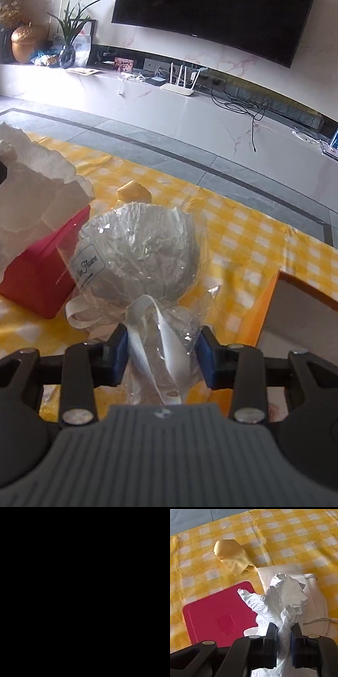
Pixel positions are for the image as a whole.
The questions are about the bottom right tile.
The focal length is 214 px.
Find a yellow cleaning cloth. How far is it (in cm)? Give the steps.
Position in the image: (233, 556)
Edges: (225, 565), (244, 549)
Apparent size = √((244 - 225)² + (565 - 549)²) = 25 px
Real size ≈ 5.9 cm
Distance = focal length × real size / apparent size = 214 × 5.9 / 25 = 50.5 cm
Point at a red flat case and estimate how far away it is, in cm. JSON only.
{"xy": [216, 614], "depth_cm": 28.2}
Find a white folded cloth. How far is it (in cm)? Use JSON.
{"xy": [314, 597], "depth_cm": 42.5}
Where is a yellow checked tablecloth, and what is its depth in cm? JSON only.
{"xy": [314, 523], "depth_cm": 58.2}
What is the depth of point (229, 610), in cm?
28.7
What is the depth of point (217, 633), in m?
0.266
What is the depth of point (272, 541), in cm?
53.4
